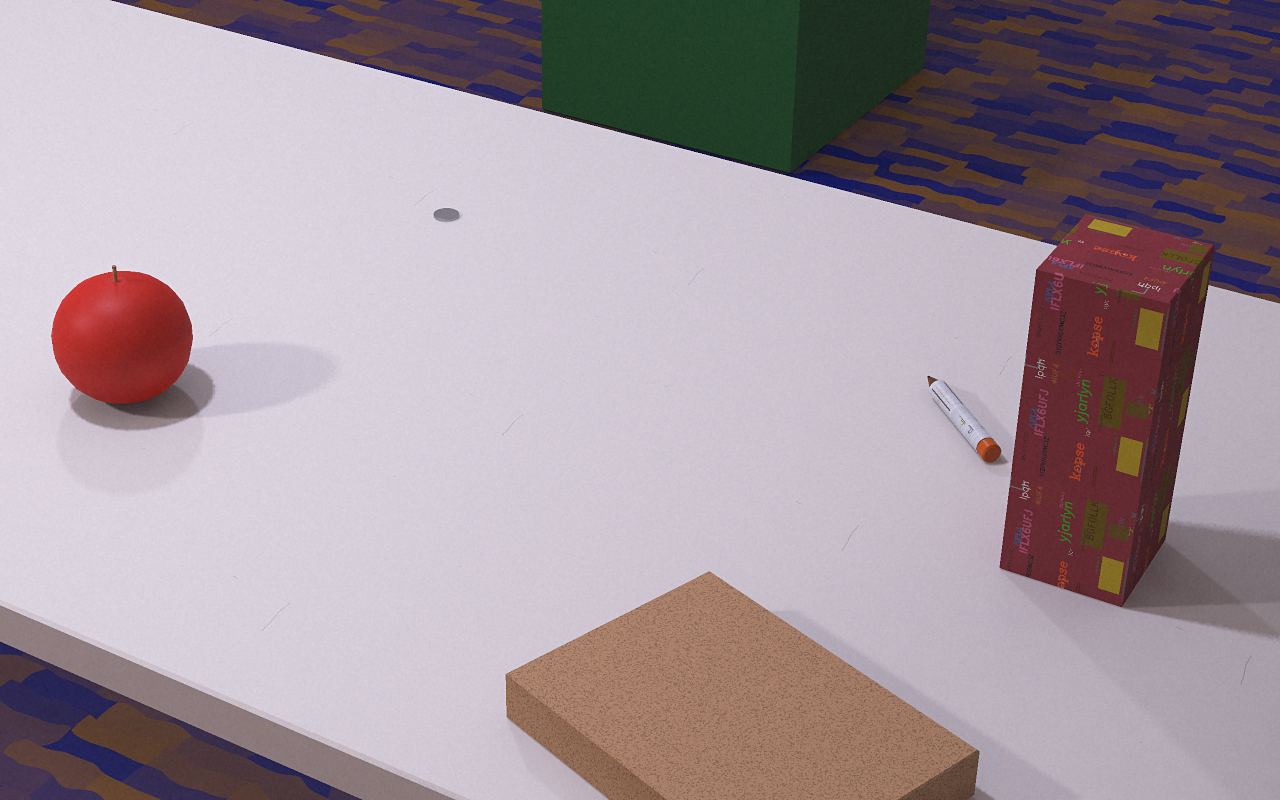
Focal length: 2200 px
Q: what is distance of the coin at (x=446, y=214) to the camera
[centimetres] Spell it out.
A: One hundred fifty-six centimetres.
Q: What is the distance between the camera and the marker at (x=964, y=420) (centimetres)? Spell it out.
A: One hundred thirty-two centimetres.
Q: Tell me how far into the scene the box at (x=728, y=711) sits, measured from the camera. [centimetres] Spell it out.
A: One hundred five centimetres.
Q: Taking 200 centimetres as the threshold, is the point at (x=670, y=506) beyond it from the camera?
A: No.
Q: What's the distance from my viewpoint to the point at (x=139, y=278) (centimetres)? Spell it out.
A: One hundred thirty-two centimetres.
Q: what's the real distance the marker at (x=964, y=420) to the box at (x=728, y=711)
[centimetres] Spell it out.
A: Thirty-four centimetres.
